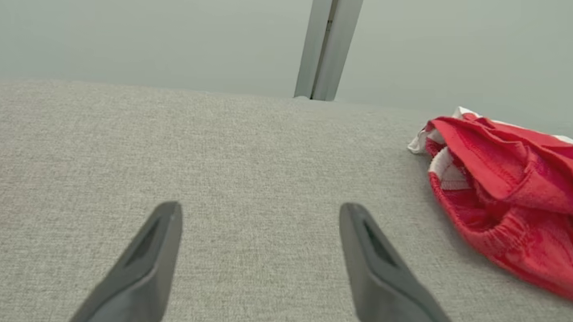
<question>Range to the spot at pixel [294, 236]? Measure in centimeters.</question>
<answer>22.1 centimetres</answer>
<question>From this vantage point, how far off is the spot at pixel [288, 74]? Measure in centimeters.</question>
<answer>68.4 centimetres</answer>
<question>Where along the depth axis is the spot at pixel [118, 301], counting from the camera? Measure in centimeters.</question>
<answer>6.8 centimetres</answer>
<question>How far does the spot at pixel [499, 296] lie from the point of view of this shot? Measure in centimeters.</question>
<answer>21.3 centimetres</answer>
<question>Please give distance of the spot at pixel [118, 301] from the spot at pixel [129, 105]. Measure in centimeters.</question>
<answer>28.6 centimetres</answer>
